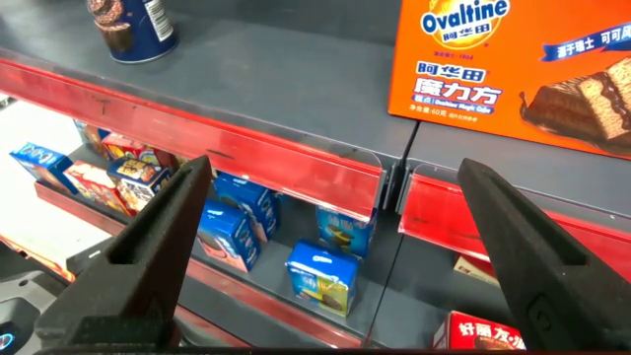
Depth check: which is nearer the camera, pixel (280, 266) or pixel (177, 199)?
A) pixel (177, 199) B) pixel (280, 266)
Answer: A
Which object, pixel (370, 106) or pixel (536, 77), has more distance to the camera?
A) pixel (536, 77) B) pixel (370, 106)
Answer: B
how far is it pixel (177, 199) to pixel (362, 116)
A) 8.4 centimetres B) 34.4 centimetres C) 4.1 centimetres D) 17.0 centimetres
Answer: D
how far apart pixel (370, 106) and pixel (495, 58)
A) 15.1 centimetres B) 8.9 centimetres C) 25.4 centimetres D) 5.3 centimetres
Answer: B
